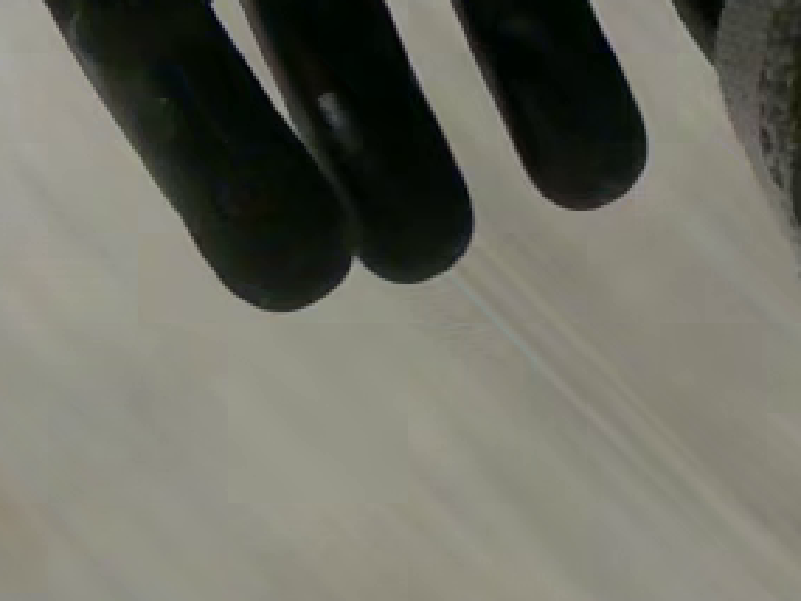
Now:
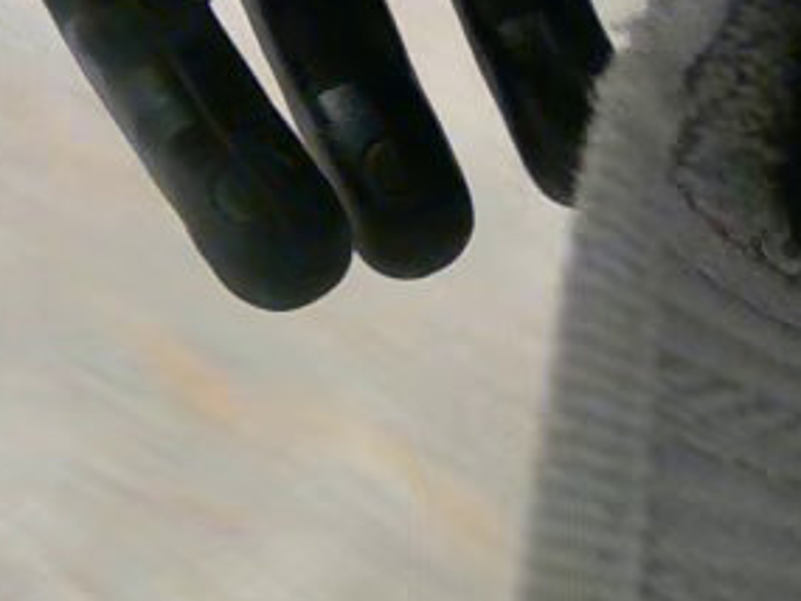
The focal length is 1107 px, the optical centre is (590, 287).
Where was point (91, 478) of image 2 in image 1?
out of view
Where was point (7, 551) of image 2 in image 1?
out of view
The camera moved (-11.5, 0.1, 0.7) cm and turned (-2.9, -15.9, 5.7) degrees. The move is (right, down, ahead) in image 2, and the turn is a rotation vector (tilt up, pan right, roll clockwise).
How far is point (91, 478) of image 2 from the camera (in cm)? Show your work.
Same point in image 1: out of view, so can't triangulate
Depth by eye ≈ 58.0 cm
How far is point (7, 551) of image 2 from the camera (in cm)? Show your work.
Same point in image 1: out of view, so can't triangulate
Depth by eye ≈ 57.5 cm
